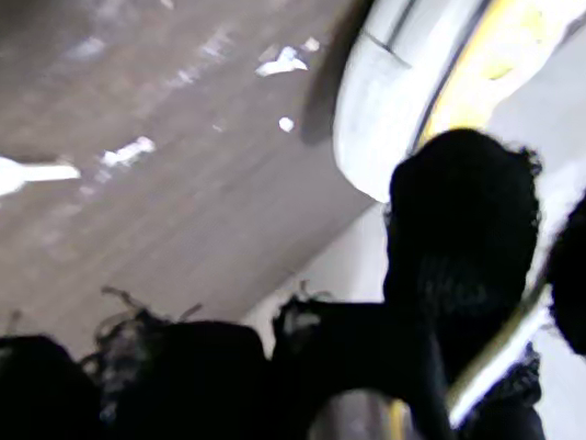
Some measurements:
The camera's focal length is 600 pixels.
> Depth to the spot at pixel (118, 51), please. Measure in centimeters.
Around 12.1 cm.
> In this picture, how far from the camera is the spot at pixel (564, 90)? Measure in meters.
Around 0.562 m.
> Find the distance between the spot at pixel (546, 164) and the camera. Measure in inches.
Around 21.2 in.
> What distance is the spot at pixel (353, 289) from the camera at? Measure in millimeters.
Around 481 mm.
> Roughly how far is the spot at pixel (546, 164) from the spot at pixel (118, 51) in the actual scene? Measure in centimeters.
Around 49.0 cm.
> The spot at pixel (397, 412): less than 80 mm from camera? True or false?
True.
